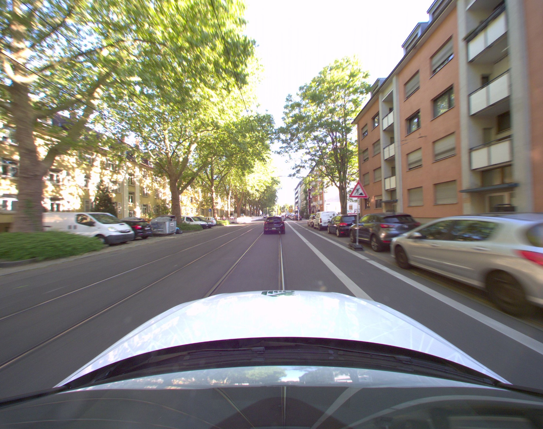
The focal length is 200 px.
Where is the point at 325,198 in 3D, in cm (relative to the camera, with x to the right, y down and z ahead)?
(1167, -336, 4733)

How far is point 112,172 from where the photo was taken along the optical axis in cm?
2774

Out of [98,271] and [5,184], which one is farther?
[5,184]

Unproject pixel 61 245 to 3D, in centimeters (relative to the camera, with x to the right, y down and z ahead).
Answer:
(-859, 127, 815)

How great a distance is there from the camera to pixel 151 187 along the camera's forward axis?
1433 inches

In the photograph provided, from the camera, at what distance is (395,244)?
6019 mm

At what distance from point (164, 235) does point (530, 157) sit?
21.9m

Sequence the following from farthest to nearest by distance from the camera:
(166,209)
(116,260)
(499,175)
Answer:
(166,209) > (499,175) > (116,260)

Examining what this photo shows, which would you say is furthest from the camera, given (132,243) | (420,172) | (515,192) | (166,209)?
(166,209)

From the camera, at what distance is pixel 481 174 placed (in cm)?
1101

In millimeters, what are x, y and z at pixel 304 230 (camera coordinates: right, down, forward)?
(2800, 1626, 19285)

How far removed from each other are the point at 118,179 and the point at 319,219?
94.3 ft

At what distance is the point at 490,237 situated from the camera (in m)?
3.44

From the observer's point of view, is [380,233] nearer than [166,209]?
Yes

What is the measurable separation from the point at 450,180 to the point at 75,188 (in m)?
34.8

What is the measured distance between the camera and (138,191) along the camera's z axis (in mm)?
32642

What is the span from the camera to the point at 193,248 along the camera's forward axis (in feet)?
31.9

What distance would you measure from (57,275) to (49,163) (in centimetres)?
714

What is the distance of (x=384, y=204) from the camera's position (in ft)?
65.7

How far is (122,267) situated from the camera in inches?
253

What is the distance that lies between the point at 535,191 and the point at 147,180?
42954 mm

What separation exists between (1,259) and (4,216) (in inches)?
616

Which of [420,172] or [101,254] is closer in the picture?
[101,254]
